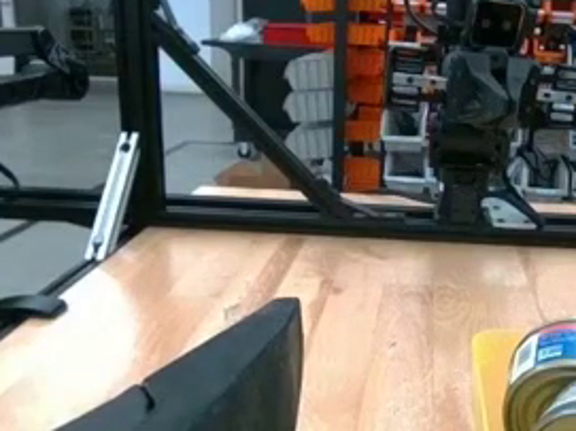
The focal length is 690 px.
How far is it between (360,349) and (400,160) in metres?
2.28

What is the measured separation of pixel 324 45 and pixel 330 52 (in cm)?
10.5

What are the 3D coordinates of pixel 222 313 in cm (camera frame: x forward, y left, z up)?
(59.2, 5.2, -8.1)

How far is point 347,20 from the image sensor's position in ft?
9.11

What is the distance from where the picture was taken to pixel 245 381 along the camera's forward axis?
81 millimetres

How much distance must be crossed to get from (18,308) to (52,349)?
7.3cm

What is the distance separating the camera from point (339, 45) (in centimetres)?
279.2

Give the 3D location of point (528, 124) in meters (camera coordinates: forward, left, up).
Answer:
(0.590, -0.216, 0.082)

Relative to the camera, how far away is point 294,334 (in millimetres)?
99

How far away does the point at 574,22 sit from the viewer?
2141 millimetres

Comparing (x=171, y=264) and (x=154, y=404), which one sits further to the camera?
(x=171, y=264)

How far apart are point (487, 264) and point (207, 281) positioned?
0.28 meters

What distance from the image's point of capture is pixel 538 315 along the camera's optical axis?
572 millimetres

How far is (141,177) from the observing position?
802 millimetres

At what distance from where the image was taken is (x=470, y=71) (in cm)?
55.7

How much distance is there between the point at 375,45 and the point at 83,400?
2413 millimetres

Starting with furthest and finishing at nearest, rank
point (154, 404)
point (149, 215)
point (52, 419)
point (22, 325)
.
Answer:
point (149, 215) > point (22, 325) > point (52, 419) > point (154, 404)

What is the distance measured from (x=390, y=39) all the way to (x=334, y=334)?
2227 millimetres

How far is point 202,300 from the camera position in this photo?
0.62 metres

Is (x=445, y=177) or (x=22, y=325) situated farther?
(x=445, y=177)

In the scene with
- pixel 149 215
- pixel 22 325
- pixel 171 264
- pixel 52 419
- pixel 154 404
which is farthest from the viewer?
pixel 149 215

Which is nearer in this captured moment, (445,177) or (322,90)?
(445,177)

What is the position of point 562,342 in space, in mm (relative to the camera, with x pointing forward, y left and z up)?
(349, -146, -69)
